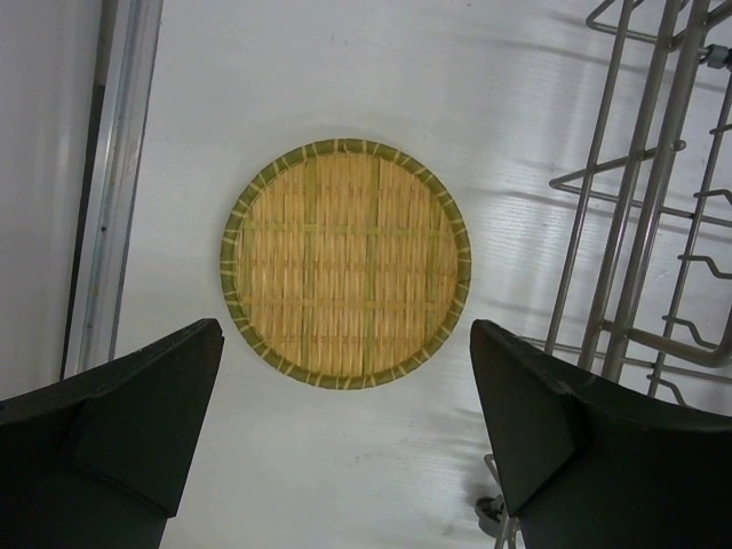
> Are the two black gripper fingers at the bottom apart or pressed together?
apart
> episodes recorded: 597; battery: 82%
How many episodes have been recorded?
597 episodes
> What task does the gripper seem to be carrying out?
picking up or placing a round woven item
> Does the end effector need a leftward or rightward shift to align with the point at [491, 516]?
Right!
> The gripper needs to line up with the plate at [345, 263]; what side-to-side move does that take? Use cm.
Looks like 1.0 centimeters left.
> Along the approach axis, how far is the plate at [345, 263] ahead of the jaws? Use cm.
13.5 centimeters from the fingertips.
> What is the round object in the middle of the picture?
a woven bamboo tray or mat
